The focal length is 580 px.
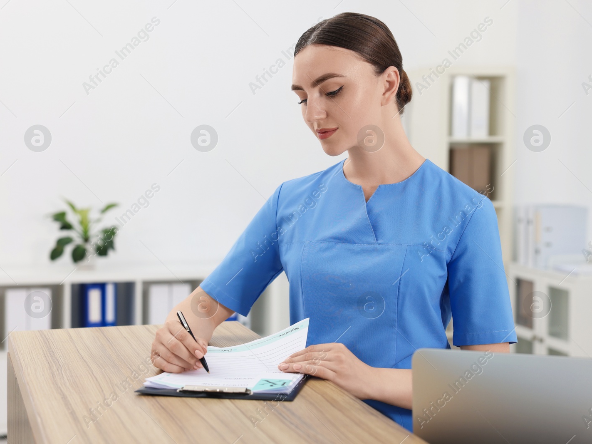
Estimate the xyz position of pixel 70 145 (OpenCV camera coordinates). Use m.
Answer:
(-1.17, -0.40, 2.97)

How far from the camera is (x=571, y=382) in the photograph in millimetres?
647

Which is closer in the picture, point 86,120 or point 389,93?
point 389,93

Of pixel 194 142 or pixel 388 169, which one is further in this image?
pixel 194 142

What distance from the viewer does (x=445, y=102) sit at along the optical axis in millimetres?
3315

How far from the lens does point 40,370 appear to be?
3.00 feet

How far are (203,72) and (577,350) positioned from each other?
7.99 ft

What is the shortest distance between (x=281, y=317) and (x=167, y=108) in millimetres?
1282

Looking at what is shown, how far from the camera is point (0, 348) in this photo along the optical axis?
2.67 m

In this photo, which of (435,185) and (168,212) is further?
(168,212)

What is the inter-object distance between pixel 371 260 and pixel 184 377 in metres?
0.42

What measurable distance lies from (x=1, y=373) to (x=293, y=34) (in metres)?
2.33

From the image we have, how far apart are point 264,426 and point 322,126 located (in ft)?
1.98

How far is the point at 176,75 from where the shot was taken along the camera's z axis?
10.3 feet

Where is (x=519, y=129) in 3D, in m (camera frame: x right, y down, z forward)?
(1.35, -0.56, 3.52)

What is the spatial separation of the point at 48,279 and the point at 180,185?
0.88 metres

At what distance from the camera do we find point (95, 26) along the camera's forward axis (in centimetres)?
299

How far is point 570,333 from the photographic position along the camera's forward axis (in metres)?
2.90

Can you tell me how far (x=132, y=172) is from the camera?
10.1ft

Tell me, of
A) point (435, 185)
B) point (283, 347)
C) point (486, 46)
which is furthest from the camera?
point (486, 46)

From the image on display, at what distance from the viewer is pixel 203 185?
127 inches

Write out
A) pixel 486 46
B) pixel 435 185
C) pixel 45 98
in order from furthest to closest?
pixel 486 46 → pixel 45 98 → pixel 435 185

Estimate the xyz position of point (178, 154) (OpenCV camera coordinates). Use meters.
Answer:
(-0.65, -0.37, 3.16)
